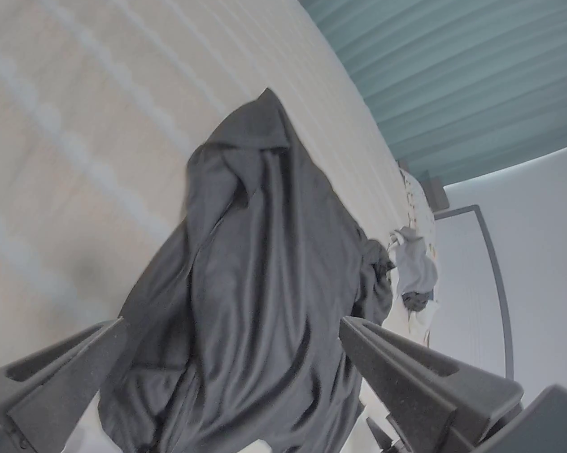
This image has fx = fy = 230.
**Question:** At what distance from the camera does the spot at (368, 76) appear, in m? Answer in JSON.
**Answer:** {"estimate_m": 1.33}

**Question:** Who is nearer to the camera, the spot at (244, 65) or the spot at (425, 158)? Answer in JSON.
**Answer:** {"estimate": "spot at (244, 65)"}

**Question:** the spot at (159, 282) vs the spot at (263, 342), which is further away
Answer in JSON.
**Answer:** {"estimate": "spot at (263, 342)"}

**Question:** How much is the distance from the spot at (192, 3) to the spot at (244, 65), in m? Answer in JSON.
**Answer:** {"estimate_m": 0.13}

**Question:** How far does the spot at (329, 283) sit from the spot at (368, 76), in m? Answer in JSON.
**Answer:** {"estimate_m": 1.53}

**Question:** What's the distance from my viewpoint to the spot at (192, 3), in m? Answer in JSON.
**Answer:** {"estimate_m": 0.23}

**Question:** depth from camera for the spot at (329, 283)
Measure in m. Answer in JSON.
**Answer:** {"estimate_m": 0.33}

